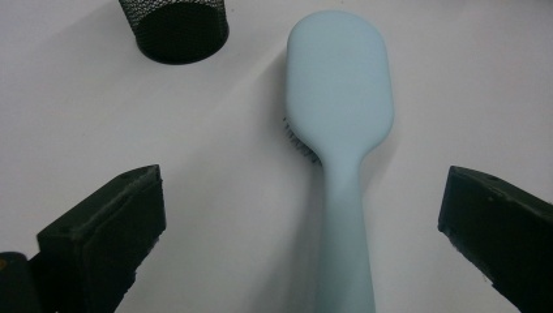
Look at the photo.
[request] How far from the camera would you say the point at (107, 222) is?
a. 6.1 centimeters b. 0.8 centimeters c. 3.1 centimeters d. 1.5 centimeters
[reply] a
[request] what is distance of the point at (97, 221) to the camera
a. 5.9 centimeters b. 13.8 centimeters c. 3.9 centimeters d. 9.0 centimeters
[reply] a
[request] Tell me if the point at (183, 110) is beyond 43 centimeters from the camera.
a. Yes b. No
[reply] b
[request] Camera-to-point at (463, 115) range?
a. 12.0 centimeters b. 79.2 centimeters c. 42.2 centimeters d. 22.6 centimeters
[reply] d
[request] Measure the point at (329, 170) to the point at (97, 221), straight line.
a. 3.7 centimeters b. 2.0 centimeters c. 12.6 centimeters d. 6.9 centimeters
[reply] c
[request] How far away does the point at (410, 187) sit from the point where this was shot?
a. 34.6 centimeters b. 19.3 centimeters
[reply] b
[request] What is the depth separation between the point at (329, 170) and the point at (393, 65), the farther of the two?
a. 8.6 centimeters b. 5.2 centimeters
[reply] a
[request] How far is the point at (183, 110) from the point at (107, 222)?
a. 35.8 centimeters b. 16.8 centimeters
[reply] b
